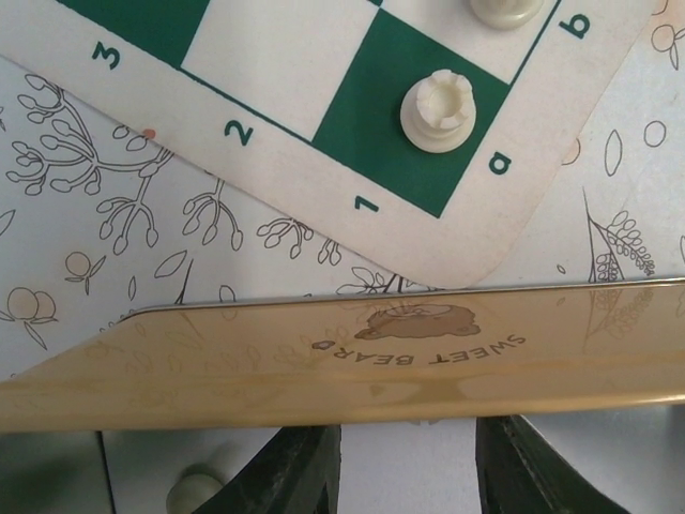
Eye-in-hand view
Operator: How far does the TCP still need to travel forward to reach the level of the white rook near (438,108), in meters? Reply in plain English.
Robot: That'd be 0.022 meters.
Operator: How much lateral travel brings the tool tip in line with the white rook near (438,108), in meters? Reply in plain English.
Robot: My estimate is 0.006 meters to the right.
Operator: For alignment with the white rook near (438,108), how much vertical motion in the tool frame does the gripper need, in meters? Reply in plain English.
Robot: Roughly 0.059 meters up.
